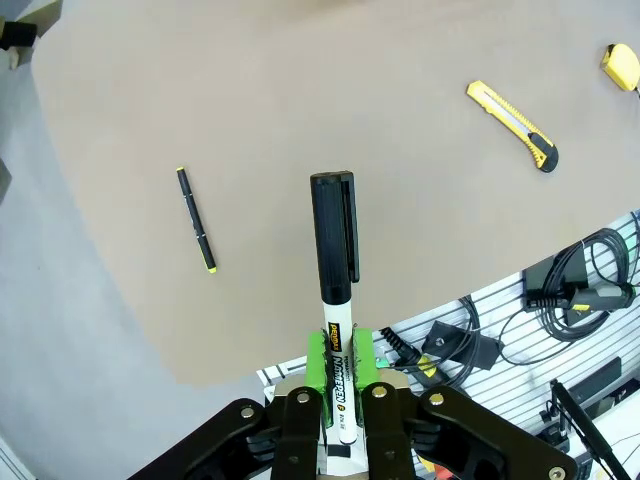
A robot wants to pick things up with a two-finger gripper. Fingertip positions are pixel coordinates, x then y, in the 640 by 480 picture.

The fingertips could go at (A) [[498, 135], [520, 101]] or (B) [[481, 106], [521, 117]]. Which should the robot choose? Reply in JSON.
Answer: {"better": "A", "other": "too_narrow"}

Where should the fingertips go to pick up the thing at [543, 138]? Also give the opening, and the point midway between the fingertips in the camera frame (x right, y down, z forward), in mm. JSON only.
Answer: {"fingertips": [[506, 138], [526, 109]], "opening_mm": 47, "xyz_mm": [234, -138, 365]}

